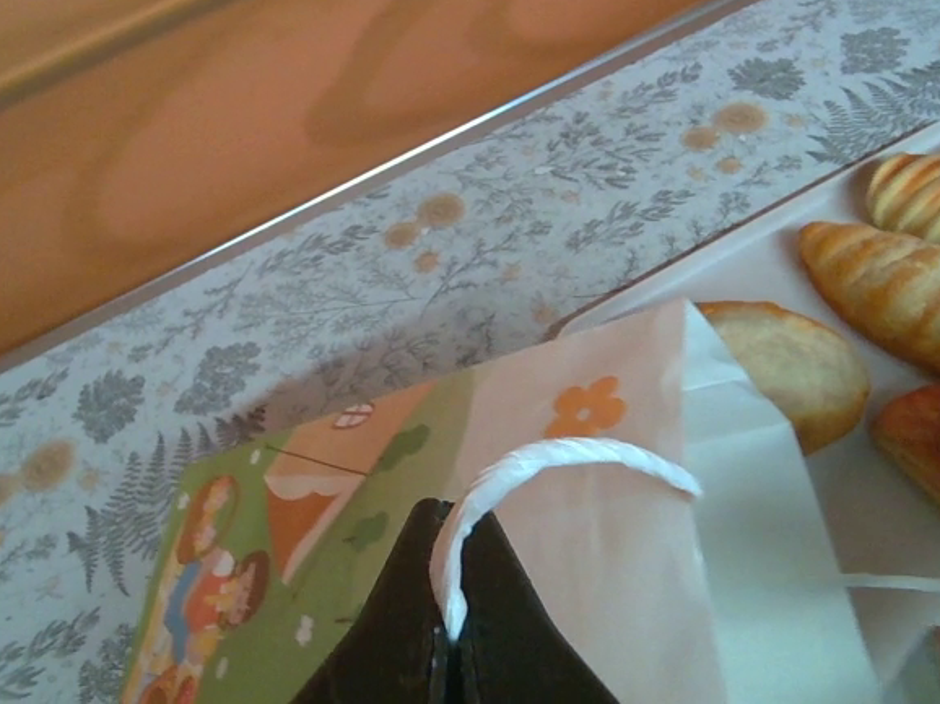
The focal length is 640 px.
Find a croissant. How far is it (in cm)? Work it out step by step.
Position in the image: (893, 288)
Opposite edges: (867, 338), (902, 235)
Size in the image = √((902 - 867)² + (338 - 235)²) = 109 px
Actual size ≈ 6.5 cm
Distance = focal length · actual size / size in the image = 640 · 6.5 / 109 = 38.2 cm
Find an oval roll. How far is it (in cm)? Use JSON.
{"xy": [796, 371], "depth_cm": 33.2}
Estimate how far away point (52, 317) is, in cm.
55.8
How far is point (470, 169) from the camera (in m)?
0.55
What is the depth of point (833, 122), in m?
0.50
